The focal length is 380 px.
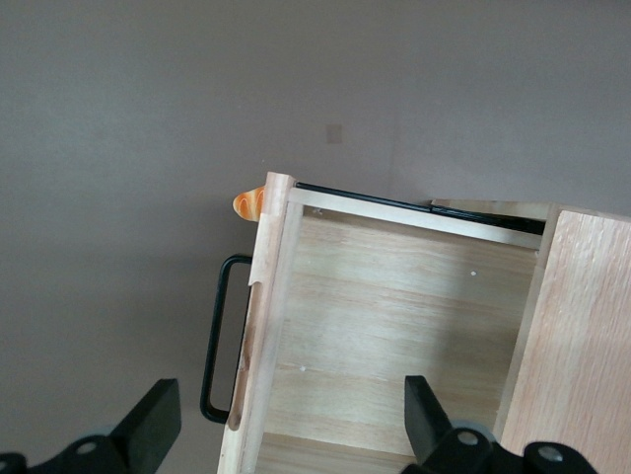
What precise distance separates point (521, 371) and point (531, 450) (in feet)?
0.762

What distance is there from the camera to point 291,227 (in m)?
0.337

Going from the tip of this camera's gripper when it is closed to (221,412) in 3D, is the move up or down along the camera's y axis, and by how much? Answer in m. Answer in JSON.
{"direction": "down", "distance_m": 0.117}

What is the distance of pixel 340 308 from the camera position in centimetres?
41.5

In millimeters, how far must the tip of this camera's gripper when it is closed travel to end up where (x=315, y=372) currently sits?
277

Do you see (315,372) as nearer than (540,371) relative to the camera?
No

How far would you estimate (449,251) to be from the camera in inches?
16.05

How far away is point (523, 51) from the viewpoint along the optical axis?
1.924 ft

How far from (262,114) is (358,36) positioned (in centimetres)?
18.8

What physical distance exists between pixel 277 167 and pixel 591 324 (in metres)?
0.453

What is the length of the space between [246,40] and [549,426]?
608 millimetres

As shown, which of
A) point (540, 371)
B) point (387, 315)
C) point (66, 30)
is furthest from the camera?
point (66, 30)

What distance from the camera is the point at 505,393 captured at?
1.024 ft

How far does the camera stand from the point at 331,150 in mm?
602

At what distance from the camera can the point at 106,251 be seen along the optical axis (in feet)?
2.022

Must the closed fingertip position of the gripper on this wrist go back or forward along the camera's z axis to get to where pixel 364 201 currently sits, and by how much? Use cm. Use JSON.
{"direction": "forward", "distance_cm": 17.0}

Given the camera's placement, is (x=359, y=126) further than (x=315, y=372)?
Yes

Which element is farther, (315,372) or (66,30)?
(66,30)

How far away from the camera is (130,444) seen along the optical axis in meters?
0.110

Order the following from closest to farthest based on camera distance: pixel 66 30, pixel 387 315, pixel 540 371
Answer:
pixel 540 371
pixel 387 315
pixel 66 30

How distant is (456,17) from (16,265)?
798mm

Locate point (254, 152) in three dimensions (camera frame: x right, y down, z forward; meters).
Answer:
(-0.100, -0.142, 0.600)

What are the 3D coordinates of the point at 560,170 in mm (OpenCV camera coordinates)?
(388, -116, 609)

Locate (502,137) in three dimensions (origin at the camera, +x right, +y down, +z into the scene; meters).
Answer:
(0.291, -0.166, 0.602)

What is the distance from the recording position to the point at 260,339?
0.328 meters

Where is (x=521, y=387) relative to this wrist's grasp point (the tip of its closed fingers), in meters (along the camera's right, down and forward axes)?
(0.172, 0.062, 0.137)

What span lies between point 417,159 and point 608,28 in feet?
1.138
